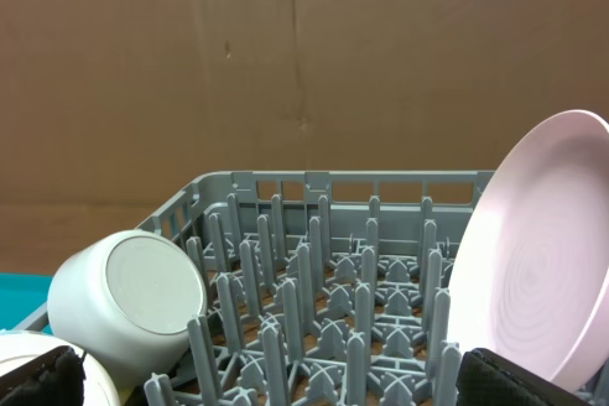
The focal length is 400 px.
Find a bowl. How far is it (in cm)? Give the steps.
Pixel: (124, 303)
Endpoints: (80, 253), (181, 356)
Apparent size = √((181 - 80)² + (356 - 253)²) = 144 px
Real size ≈ 10.3 cm
Distance = focal length × real size / apparent size = 400 × 10.3 / 144 = 28.6 cm
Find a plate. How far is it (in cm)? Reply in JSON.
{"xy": [552, 260], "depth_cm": 24.0}
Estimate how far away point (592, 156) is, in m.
0.218
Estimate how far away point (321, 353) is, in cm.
33.2
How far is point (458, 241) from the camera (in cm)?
45.2
